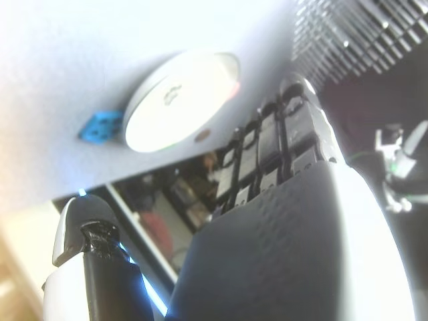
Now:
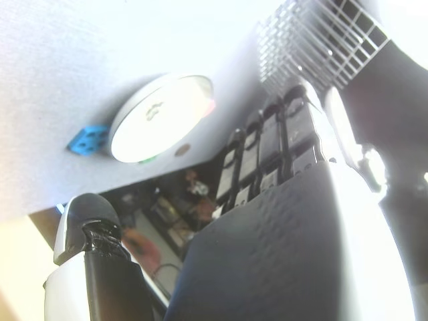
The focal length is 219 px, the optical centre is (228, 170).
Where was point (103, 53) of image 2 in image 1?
[111, 25]
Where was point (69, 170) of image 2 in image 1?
[83, 159]
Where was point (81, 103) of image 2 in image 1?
[90, 87]
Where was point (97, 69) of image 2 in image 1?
[105, 46]
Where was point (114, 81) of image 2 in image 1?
[126, 60]
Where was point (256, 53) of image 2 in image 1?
[290, 26]
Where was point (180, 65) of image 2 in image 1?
[203, 41]
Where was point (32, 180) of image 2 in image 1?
[44, 170]
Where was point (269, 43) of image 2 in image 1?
[306, 13]
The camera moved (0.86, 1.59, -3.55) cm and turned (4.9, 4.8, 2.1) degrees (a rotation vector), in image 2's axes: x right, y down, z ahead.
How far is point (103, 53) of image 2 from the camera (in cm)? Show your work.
Match in image 1: (111, 25)
Lens distortion: small
Without the rotation = (111, 25) rotated by (-4.9, -4.8, -2.1) degrees = (88, 49)
Parallax in x = 88 - 103 = -15 px
Pixels from centre = 88 - 228 = -140 px
Depth = (focal length * move right - pixels from centre * move ahead) / parallax = (219 * 0.86 - (-140) * (-3.55)) / (-15) = (188.34 - 497) / (-15) = -308.66 / (-15) = 20.6 cm
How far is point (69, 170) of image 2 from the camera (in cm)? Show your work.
Match in image 1: (83, 159)
Lens distortion: small
Without the rotation = (83, 159) rotated by (-4.9, -4.8, -2.1) degrees = (55, 184)
Parallax in x = 55 - 69 = -14 px
Pixels from centre = 55 - 228 = -173 px
Depth = (focal length * move right - pixels from centre * move ahead) / parallax = (219 * 0.86 - (-173) * (-3.55)) / (-14) = (188.34 - 614.15) / (-14) = -425.81 / (-14) = 30.4 cm
